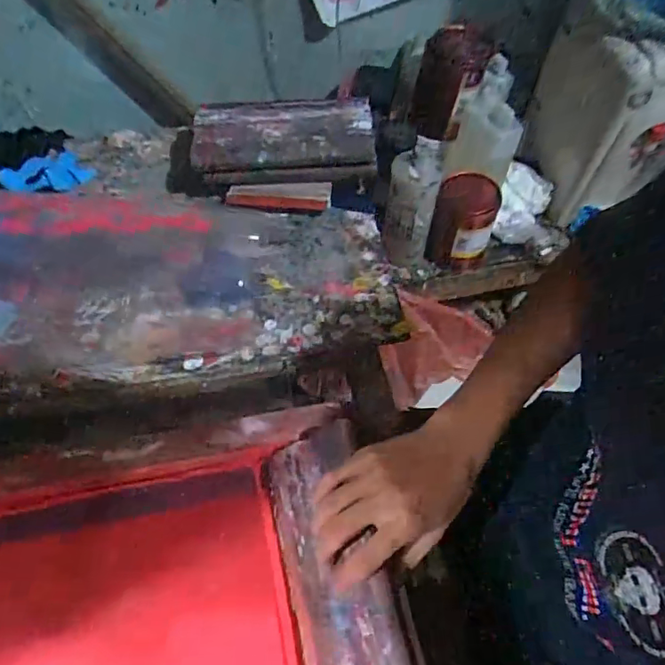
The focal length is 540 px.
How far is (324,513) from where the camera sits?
0.401m

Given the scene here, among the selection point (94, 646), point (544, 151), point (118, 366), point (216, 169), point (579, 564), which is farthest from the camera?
point (544, 151)

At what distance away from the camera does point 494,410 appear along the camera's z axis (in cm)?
44.7

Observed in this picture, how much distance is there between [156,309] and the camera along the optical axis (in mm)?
600

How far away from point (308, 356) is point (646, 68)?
572mm

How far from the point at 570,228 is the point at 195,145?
2.207 feet

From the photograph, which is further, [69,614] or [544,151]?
[544,151]

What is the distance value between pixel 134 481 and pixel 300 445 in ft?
0.506

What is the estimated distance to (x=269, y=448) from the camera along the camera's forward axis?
48.4cm

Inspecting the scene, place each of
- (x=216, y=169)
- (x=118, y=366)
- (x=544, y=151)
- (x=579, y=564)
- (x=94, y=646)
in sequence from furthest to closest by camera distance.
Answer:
1. (x=544, y=151)
2. (x=216, y=169)
3. (x=118, y=366)
4. (x=94, y=646)
5. (x=579, y=564)

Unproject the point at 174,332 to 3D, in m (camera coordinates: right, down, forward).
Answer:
(-0.167, 0.000, 0.573)

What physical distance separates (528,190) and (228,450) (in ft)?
2.325

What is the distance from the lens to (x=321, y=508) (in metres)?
0.403

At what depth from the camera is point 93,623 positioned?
0.451 m

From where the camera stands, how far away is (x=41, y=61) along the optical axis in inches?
35.95

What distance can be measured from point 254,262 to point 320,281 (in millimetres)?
81

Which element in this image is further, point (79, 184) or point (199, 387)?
point (79, 184)

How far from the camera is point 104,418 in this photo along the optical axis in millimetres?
562

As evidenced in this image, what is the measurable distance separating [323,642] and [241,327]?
0.311 m

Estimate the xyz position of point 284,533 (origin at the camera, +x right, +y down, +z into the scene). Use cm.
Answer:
(-4.0, 16.9, 45.3)

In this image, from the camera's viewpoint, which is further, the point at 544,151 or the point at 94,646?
the point at 544,151

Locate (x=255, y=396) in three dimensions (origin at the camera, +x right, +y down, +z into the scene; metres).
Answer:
(-0.083, 0.068, 0.581)

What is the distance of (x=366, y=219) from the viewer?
0.654 metres
